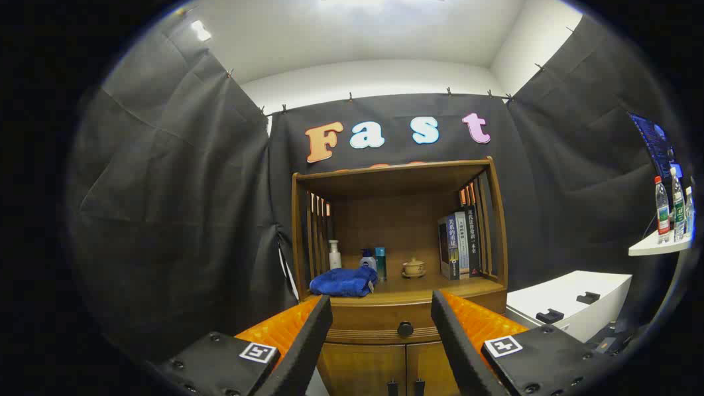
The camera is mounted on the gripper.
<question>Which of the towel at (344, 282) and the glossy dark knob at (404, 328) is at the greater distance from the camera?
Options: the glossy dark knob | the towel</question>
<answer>the towel</answer>
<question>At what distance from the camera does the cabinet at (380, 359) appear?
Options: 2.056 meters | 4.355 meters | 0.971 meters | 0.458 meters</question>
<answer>0.458 meters</answer>
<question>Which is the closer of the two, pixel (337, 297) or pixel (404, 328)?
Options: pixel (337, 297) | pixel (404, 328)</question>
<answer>pixel (404, 328)</answer>
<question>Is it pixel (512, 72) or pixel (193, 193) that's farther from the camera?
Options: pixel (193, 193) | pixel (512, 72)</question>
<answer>pixel (512, 72)</answer>
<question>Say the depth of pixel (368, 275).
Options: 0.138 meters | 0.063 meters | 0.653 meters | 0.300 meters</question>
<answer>0.653 meters</answer>
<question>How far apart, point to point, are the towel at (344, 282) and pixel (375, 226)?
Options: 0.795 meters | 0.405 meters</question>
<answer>0.405 meters</answer>
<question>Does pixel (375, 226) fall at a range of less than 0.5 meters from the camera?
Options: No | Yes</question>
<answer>No</answer>
